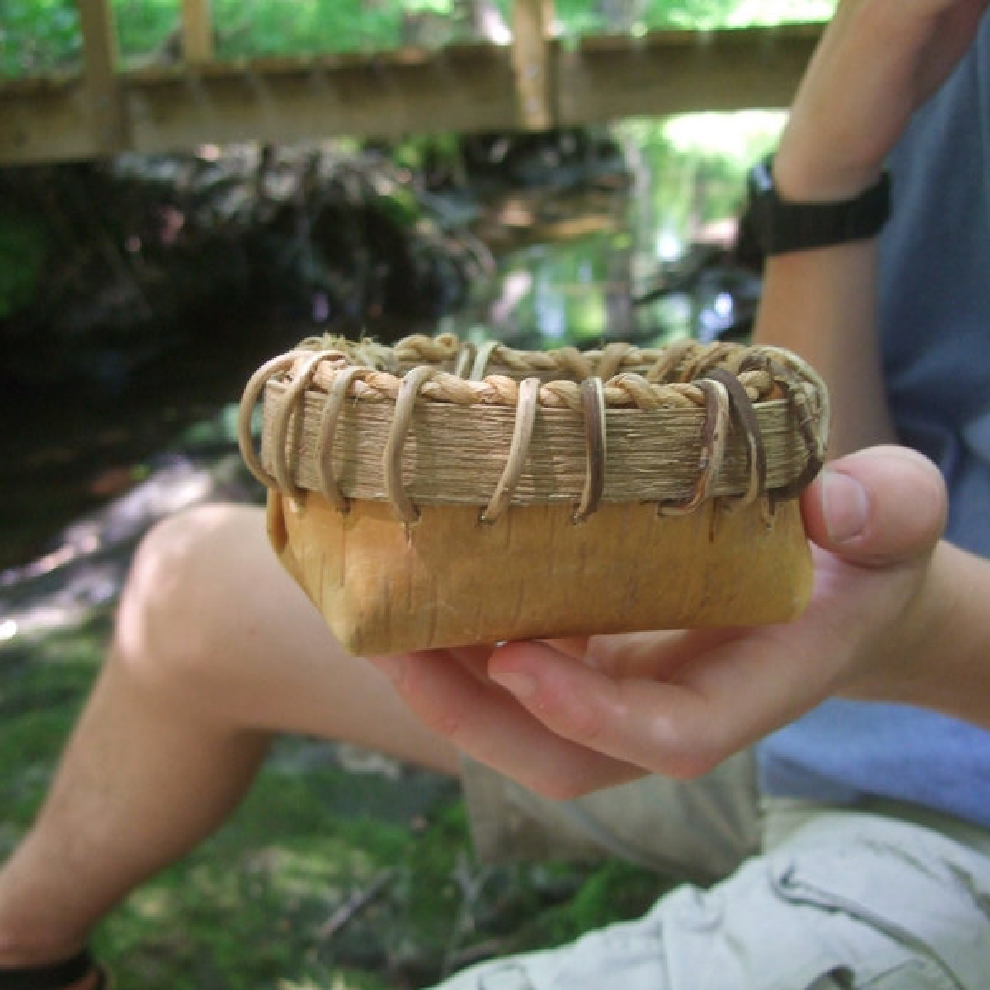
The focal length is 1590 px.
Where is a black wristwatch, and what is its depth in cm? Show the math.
Pixel: (812, 216)
Opposite edges: (749, 215), (890, 215)
Size in pixels = 890 − 749 = 141 px
Real size ≈ 6.0 cm
Distance = focal length × real size / size in pixels = 1590 × 6.0 / 141 = 67.7 cm
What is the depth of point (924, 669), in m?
0.553
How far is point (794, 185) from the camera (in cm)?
67.5
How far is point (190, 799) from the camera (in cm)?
75.0
